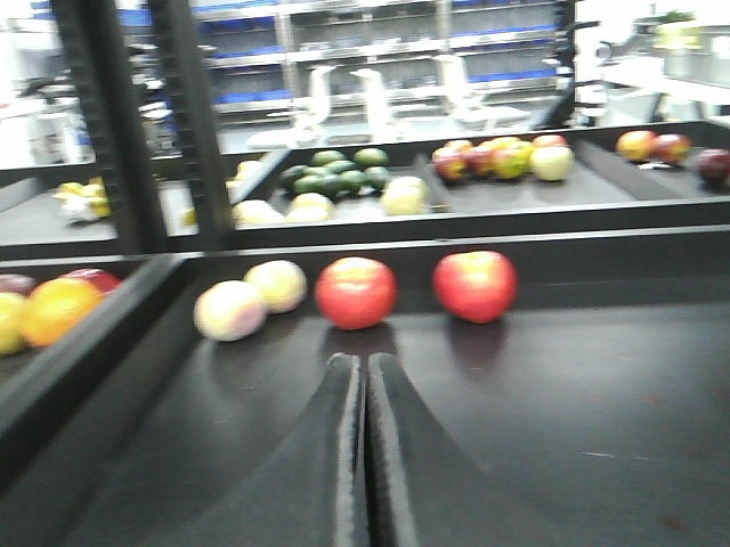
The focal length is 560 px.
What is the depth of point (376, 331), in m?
0.732
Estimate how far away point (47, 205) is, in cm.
152.3
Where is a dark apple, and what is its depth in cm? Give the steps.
Location: (713, 160)
Edges: (712, 149), (712, 185)
Span in the image = 185 - 149 = 36 px
Real span ≈ 7.2 cm
Depth = focal length · real span / span in the image = 560 · 7.2 / 36 = 112.0 cm
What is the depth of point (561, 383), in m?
0.591
